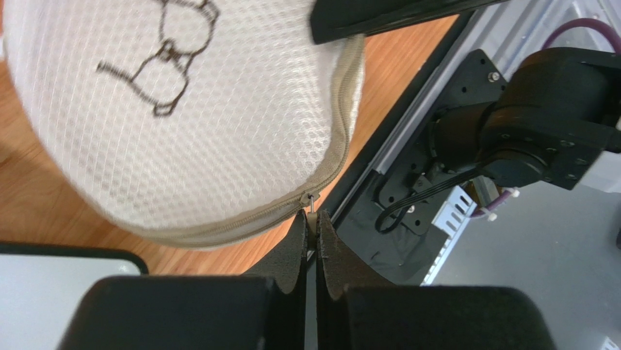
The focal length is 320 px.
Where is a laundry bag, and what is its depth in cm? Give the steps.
Position in the image: (190, 102)
Endpoints: (31, 124), (354, 124)
Size in the image = 354 - 31 = 323 px
Actual size ~ 14.8 cm
Distance from the camera = focal length * actual size / size in the image = 320 * 14.8 / 323 = 14.7 cm
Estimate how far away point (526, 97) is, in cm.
20.1
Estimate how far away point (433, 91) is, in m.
0.319
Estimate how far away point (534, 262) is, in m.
0.394
